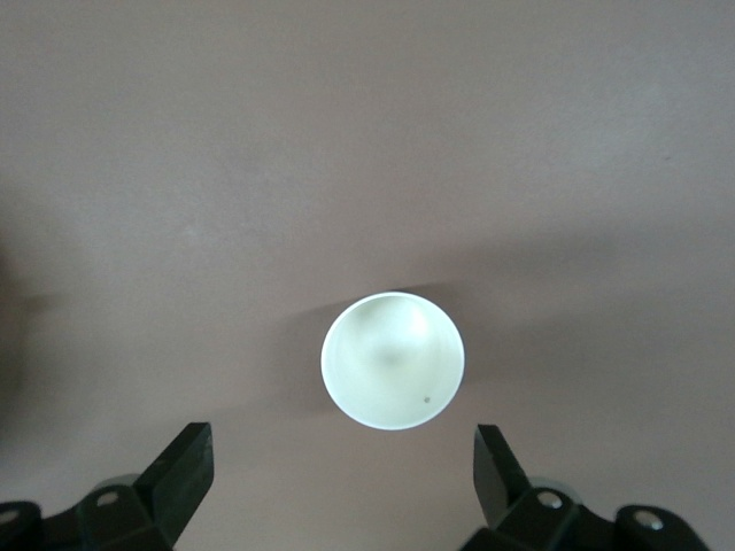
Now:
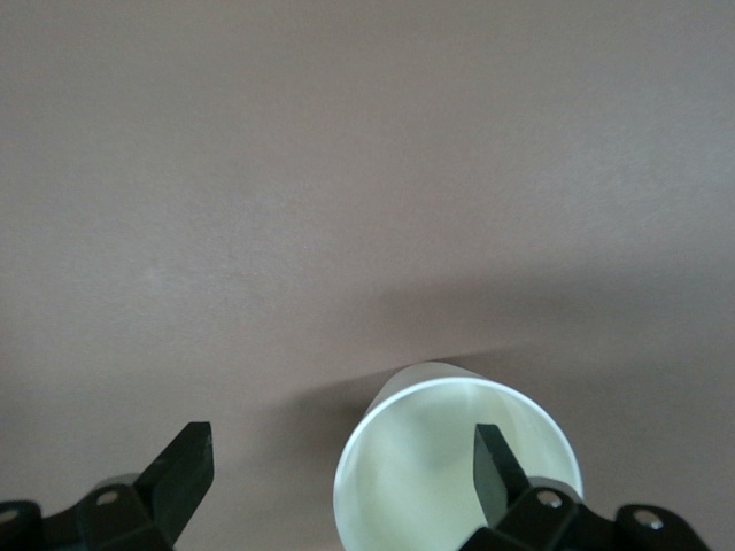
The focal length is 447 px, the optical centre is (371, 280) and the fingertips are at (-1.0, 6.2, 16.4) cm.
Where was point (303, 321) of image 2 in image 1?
[300, 263]
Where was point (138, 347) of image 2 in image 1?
[182, 281]
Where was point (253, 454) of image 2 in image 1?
[264, 354]
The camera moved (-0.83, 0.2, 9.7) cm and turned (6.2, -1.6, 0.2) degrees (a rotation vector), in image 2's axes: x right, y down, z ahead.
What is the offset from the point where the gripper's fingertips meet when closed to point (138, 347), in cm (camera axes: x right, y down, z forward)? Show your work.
In image 1: (182, 281)
Lens distortion: small
Without the rotation = (182, 281) rotated by (-6.2, 1.6, -0.2) degrees = (196, 330)
Parallax in x = 196 - 138 = 58 px
Pixels from centre = 196 - 371 = -175 px
Depth = (focal length * move right - pixels from centre * move ahead) / parallax = (447 * (-0.83) - (-175) * 9.7) / 58 = (-371.01 - (-1697.5)) / 58 = 1326.49 / 58 = 22.9 cm
Right of the camera = (x - centre x) * depth / focal length = (138 - 371) * 22.9 / 447 = -11.9 cm
Down from the camera = (y - centre y) * depth / focal length = (347 - 280) * 22.9 / 447 = 3.4 cm
From the fingertips = (right, down, depth) - fingertips = (-11.9, 3.4, 22.9) - (-1.0, 6.2, 16.4) = (-10.9, -2.8, 6.5) cm
Would the fingertips close on that exact spot? no
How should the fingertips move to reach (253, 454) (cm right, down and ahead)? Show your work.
In image 1: (264, 354)
Lens distortion: small
Without the rotation = (264, 354) rotated by (-6.2, 1.6, -0.2) degrees = (275, 405)
Parallax in y = 405 - 454 = -49 px
Pixels from centre = 405 - 280 = 125 px
Depth = (focal length * move down - pixels from centre * move ahead) / parallax = (447 * 0.2 - 125 * 9.7) / (-49) = (89.4 - 1212.5) / (-49) = -1123.1 / (-49) = 22.9 cm
Right of the camera = (x - centre x) * depth / focal length = (253 - 371) * 22.9 / 447 = -6.0 cm
Down from the camera = (y - centre y) * depth / focal length = (454 - 280) * 22.9 / 447 = 8.9 cm
From the fingertips = (right, down, depth) - fingertips = (-6.0, 8.9, 22.9) - (-1.0, 6.2, 16.4) = (-5.0, 2.7, 6.5) cm
Would the fingertips close on that exact spot? no
